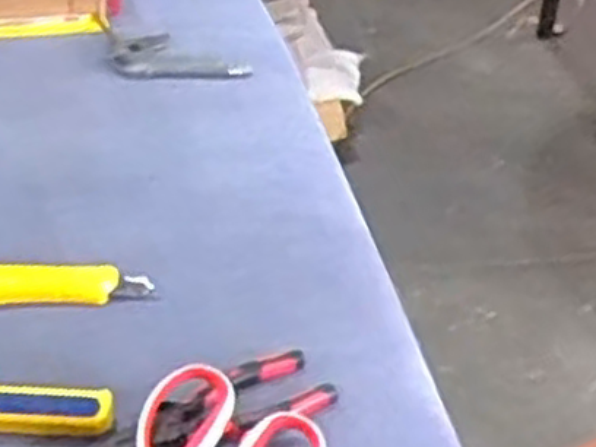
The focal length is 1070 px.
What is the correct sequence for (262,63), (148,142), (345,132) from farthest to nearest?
(345,132), (262,63), (148,142)

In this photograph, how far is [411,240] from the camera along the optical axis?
7.273 feet

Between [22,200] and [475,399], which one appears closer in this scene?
[22,200]

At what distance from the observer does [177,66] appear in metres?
1.06

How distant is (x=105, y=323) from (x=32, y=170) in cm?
22.1

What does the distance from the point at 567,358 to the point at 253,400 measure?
129.0 cm

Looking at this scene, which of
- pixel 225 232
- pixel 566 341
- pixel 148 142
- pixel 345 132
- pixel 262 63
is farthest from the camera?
pixel 345 132

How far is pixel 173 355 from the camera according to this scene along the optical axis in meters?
0.70

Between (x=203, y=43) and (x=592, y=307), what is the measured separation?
1.18 meters

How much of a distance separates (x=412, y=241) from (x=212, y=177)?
1326mm

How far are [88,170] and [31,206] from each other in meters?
0.07

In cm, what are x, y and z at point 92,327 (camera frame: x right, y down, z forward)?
(-14.2, 7.2, 73.3)

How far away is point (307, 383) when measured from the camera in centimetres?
70.3

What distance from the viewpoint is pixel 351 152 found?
2379mm

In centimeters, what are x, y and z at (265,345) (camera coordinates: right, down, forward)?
(-2.3, 8.3, 73.4)

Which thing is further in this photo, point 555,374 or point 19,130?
point 555,374

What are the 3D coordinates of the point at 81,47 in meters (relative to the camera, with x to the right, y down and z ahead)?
(-0.223, -0.181, 1.084)

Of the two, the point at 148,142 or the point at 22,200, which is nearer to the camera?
the point at 22,200

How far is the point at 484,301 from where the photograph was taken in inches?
80.16

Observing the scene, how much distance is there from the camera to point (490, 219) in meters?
2.33

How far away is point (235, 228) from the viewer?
2.810ft

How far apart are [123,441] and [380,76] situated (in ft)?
7.12

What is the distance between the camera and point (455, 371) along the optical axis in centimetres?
181.7
